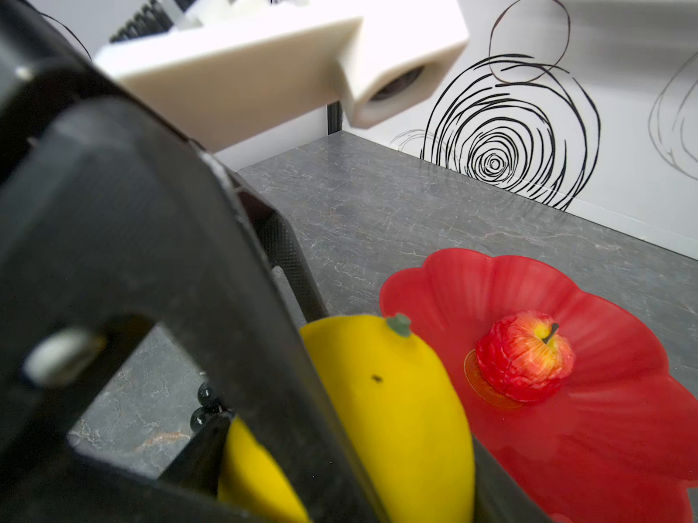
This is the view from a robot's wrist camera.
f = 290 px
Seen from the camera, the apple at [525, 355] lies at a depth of 24.7 centimeters.
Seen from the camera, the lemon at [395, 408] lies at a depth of 6.0 centimeters.
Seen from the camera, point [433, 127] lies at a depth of 67.3 centimeters.
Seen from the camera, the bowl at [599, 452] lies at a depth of 24.5 centimeters.
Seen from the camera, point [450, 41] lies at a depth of 7.6 centimeters.
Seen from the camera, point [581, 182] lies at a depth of 53.4 centimeters.
